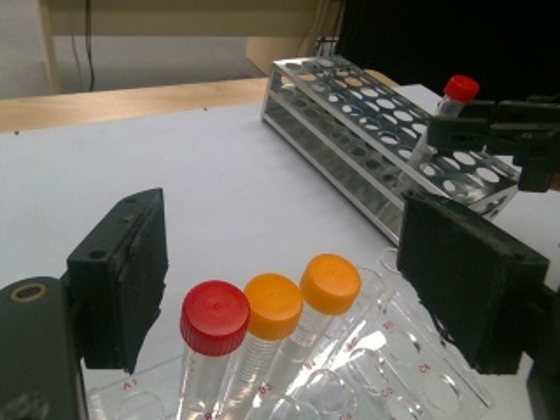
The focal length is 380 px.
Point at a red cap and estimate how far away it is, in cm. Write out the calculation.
Position in the image: (216, 314)
Endpoints: (215, 280), (215, 356)
Size in the image = 356 - 280 = 76 px
Physical size ≈ 2.2 cm
Depth = focal length · physical size / size in the image = 380 · 2.2 / 76 = 11.0 cm
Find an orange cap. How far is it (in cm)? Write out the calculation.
Position in the image: (272, 291)
Endpoints: (270, 273), (278, 339)
Size in the image = √((278 - 270)² + (339 - 273)²) = 66 px
Physical size ≈ 2.2 cm
Depth = focal length · physical size / size in the image = 380 · 2.2 / 66 = 12.7 cm
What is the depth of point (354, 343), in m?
0.258
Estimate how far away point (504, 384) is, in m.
0.254
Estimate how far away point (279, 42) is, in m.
2.020
